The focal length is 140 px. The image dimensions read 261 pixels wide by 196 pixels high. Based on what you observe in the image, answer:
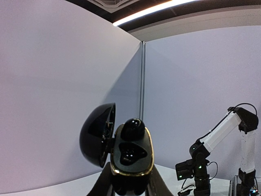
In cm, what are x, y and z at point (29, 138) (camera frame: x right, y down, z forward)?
(-42.2, 18.3, 46.3)

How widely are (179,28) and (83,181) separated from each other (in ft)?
8.281

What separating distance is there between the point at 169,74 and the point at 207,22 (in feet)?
5.514

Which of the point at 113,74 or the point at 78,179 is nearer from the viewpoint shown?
the point at 78,179

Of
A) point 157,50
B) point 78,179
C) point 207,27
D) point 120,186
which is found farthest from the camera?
point 207,27

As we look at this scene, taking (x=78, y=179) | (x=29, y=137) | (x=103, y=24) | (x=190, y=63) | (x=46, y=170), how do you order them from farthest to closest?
(x=190, y=63), (x=103, y=24), (x=78, y=179), (x=46, y=170), (x=29, y=137)

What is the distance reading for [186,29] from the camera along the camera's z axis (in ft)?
6.808

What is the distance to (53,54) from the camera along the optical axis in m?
0.550

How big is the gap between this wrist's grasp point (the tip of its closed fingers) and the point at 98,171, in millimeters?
786

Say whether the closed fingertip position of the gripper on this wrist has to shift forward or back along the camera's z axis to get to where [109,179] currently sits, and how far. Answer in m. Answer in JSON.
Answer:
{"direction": "back", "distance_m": 0.023}

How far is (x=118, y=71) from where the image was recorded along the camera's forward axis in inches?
34.79

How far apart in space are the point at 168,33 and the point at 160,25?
28.6cm

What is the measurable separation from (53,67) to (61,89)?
0.360 feet

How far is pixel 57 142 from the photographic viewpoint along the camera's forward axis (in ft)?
1.854

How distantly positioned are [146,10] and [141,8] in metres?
0.324

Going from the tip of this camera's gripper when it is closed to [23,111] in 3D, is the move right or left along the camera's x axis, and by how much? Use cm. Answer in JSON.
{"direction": "left", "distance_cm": 43.5}

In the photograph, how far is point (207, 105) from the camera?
75.7 centimetres

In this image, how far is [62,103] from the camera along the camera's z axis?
23.36 inches

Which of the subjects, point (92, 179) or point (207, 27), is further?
point (207, 27)

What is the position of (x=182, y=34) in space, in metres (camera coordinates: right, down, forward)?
(0.381, -0.436, 0.883)

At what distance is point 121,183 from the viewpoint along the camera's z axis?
0.063 meters

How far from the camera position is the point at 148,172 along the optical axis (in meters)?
0.064

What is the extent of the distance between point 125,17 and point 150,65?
1.829 m

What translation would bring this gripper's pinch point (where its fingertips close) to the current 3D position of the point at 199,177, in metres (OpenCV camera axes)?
(0.274, 0.266, 0.335)

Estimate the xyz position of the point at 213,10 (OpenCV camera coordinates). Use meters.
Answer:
(1.396, -1.409, 1.715)

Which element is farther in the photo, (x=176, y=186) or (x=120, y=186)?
(x=176, y=186)

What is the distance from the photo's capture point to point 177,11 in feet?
6.776
